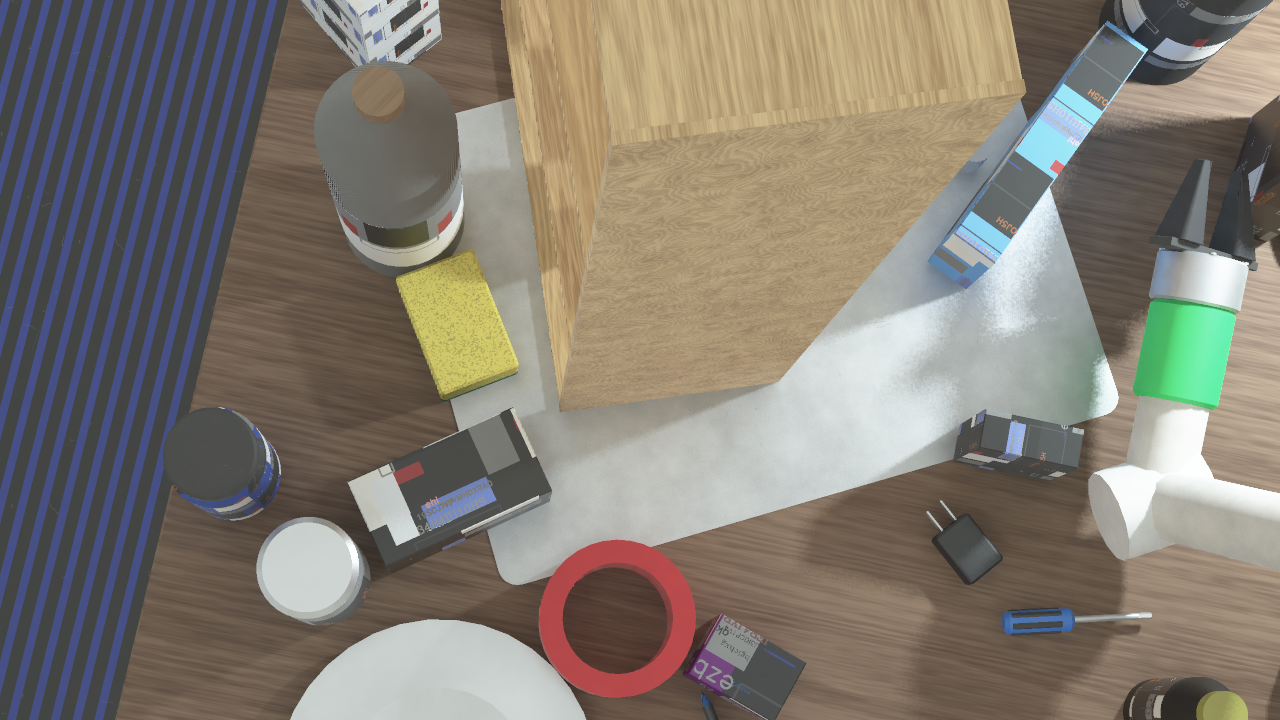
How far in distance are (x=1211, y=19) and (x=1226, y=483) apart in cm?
31.9

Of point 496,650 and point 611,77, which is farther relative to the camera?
point 496,650

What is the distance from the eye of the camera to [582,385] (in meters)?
1.338

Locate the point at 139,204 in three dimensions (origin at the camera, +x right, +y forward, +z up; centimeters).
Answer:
(-59.9, 240.3, 18.6)

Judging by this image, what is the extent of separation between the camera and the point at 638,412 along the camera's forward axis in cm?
145.3

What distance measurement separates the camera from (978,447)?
1384 mm

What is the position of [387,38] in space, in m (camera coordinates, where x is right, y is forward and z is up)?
(-0.176, 1.398, 0.224)

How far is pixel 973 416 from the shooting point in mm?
1423

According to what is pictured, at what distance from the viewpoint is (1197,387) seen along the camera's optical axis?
1.363 metres

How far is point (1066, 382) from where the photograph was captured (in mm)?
1478

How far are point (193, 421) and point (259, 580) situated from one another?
0.112 metres

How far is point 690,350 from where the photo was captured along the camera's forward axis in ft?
4.142

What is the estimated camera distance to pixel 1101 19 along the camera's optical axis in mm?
1522

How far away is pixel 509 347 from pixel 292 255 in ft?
0.581

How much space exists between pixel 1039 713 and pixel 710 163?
75.7 centimetres

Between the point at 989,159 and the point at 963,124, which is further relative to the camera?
the point at 989,159

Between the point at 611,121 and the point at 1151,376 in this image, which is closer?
the point at 611,121
